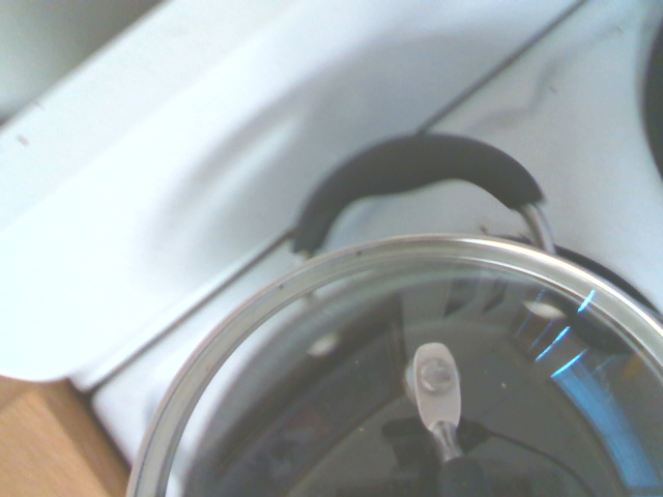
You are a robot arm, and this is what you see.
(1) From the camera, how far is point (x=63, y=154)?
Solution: 20.3 centimetres
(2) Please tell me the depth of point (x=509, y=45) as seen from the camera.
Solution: 28.3 centimetres
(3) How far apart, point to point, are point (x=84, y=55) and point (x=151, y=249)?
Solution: 12.8 centimetres
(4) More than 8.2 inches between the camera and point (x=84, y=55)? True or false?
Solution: true
